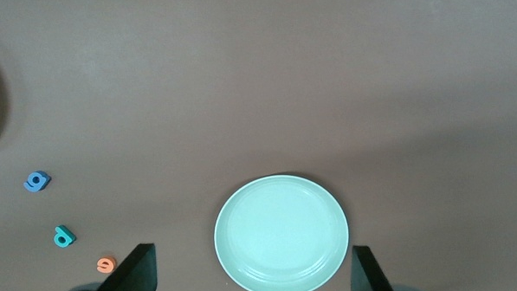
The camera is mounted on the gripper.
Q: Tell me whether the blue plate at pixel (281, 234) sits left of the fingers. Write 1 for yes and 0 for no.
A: 0
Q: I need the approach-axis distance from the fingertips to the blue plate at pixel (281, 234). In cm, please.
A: Projected onto the approach axis, the distance from the fingertips to the blue plate at pixel (281, 234) comes to 33.8 centimeters.
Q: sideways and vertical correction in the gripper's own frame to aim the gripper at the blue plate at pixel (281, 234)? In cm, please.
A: To center the blue plate at pixel (281, 234) on the tool axis, the gripper moves 1.8 centimeters right and 13.9 centimeters down.
